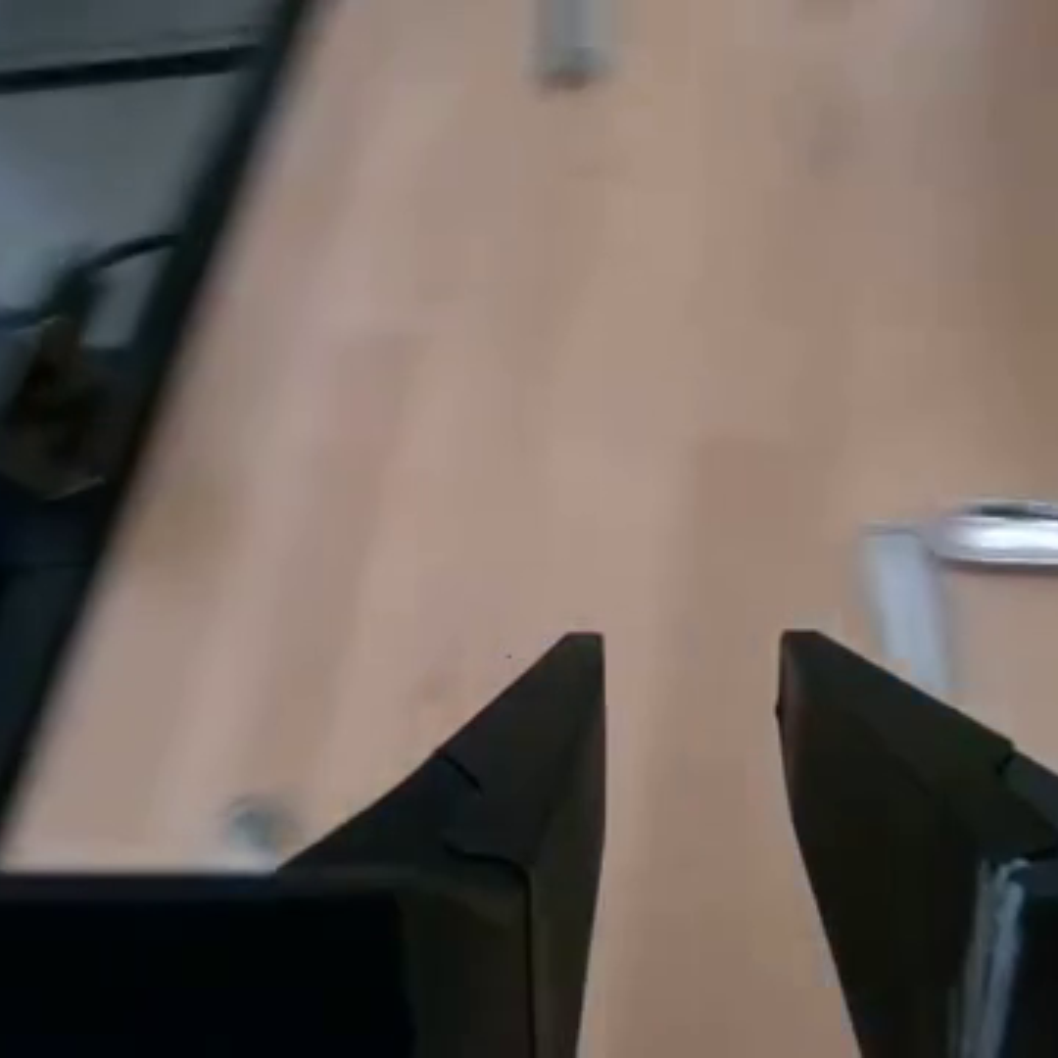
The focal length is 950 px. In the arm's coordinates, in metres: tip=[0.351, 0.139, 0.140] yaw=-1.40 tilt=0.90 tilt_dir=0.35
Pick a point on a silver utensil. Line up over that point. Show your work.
Silver utensil: at (1027, 533)
Spot straight below the gripper: (776, 887)
Gap right in the image: about 0.073 m
Gap up in the image: about 0.085 m
Image right, in the arm's axes = (cos(yaw), sin(yaw)) = (cos(-1.40), sin(-1.40)) = (0.170, -0.985)
Image up, in the arm's axes = (-sin(yaw), cos(yaw)) = (0.985, 0.170)
Move = gap right * image right + gap up * image up = 0.073 * (0.170, -0.985) + 0.085 * (0.985, 0.170) = (0.096, -0.057) m
Target = tip + move = (0.351, 0.139) + (0.096, -0.057) = (0.447, 0.082) m
Distance to move = sqrt(0.096^2 + (-0.057)^2) = 0.112 m
Lined up before the move (within 0.02 m)? 0.112 >= 0.02, so no
